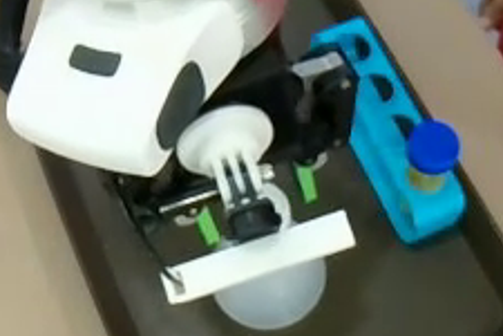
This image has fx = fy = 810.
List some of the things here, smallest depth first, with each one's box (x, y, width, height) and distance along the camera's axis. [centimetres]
- yellow tube with blue cap: [407, 119, 54, 74]; 51.0 cm
- translucent plastic container: [215, 184, 111, 148]; 53.7 cm
- blue tube rack: [311, 18, 156, 226]; 58.1 cm

